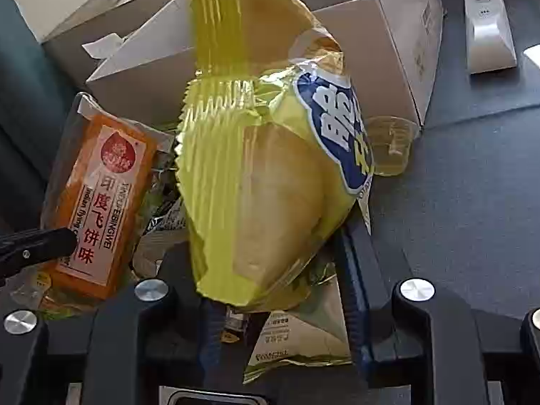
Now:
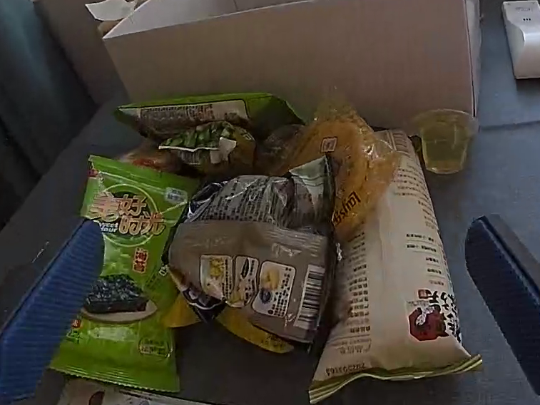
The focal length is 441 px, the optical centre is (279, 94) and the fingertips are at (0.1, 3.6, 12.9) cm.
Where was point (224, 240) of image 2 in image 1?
[174, 247]
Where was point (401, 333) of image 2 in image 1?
[316, 324]
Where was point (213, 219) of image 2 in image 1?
[164, 230]
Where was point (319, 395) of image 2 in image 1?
[250, 378]
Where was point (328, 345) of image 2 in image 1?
[260, 335]
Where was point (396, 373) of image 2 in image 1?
[313, 360]
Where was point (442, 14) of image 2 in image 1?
[368, 28]
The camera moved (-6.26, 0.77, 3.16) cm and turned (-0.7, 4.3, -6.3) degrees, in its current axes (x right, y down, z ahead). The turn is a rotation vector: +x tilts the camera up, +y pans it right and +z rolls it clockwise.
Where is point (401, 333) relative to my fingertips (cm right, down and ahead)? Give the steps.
Same point in image 1: (316, 324)
Lens distortion: too large to triangulate
Depth ~ 16.6 cm
Right of the camera ~ 5.3 cm
Down from the camera ~ 10.4 cm
From the fingertips = (right, down, depth) - fingertips = (5.3, 10.4, 16.6) - (0.1, 3.6, 12.9) = (5.2, 6.8, 3.7) cm
Between the fingers? no
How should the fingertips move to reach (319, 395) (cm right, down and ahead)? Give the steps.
Same point in image 1: (250, 378)
Lens distortion: too large to triangulate
Depth ~ 16.2 cm
Right of the camera ~ 1.8 cm
Down from the camera ~ 13.4 cm
From the fingertips = (right, down, depth) - fingertips = (1.8, 13.4, 16.2) - (0.1, 3.6, 12.9) = (1.7, 9.8, 3.3) cm
Between the fingers? no
